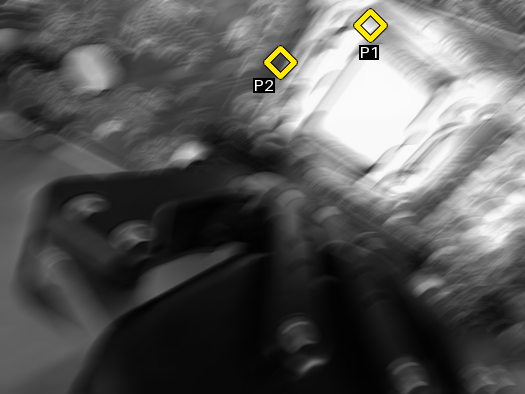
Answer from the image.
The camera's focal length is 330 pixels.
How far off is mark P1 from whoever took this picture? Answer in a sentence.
The camera is 12.8 cm from mark P1.
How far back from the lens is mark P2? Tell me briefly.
Depth: 14.1 cm.
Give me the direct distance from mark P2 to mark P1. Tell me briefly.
roughly 3.9 cm
